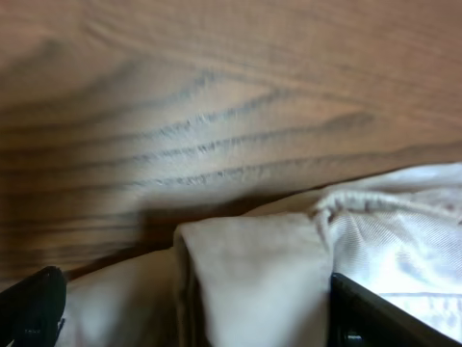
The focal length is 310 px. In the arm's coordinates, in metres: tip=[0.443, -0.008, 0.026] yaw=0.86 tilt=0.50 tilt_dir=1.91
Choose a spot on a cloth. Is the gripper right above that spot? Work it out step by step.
Cloth: at (400, 227)
Spot straight below the gripper: (192, 285)
Gap right in the image ~ 0.104 m
Gap up in the image ~ 0.010 m
Image right, in the arm's axes = (cos(yaw), sin(yaw)) = (cos(0.86), sin(0.86)) = (0.652, 0.758)
Image up, in the arm's axes = (-sin(yaw), cos(yaw)) = (-0.758, 0.652)
Move = gap right * image right + gap up * image up = 0.104 * (0.652, 0.758) + 0.010 * (-0.758, 0.652) = (0.060, 0.085) m
New position = tip + move = (0.443, -0.008) + (0.060, 0.085) = (0.503, 0.077) m
Length of the move = sqrt(0.060**2 + 0.085**2) = 0.104 m
Lined up (within 0.02 m)? 0.104 >= 0.02, so no
